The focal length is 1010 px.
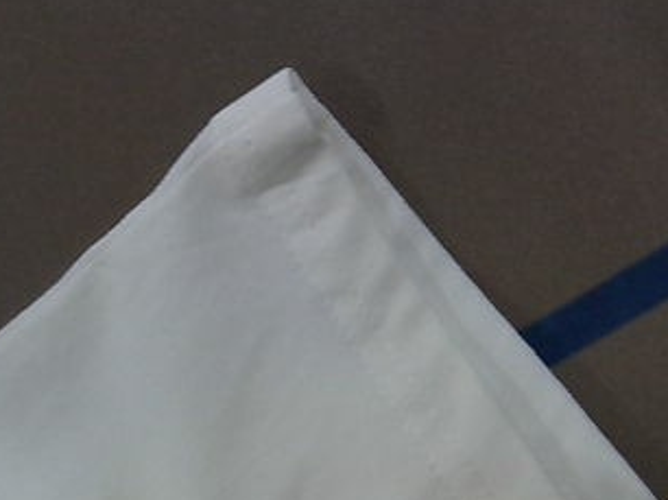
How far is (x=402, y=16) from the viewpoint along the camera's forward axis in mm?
217

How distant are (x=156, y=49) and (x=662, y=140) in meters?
0.110

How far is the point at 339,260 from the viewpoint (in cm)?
21.9

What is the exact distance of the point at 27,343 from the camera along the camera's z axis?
226 mm

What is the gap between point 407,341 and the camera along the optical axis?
0.717ft

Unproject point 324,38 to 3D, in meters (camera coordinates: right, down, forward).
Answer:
(-0.002, -0.046, 0.219)

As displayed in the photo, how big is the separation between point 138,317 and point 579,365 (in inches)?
3.78

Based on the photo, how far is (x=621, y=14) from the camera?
212mm

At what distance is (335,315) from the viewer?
0.220m

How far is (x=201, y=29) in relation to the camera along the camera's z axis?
0.728ft

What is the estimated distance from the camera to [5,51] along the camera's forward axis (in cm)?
22.7

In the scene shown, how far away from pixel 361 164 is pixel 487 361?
0.163 ft

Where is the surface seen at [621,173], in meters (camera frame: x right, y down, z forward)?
(0.059, -0.016, 0.215)

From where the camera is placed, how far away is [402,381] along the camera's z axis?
21.9 centimetres

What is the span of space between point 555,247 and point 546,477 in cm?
4.8

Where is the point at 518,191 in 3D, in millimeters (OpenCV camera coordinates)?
(39, -13, 217)

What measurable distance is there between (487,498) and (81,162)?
116 millimetres

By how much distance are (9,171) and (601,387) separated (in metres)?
0.140
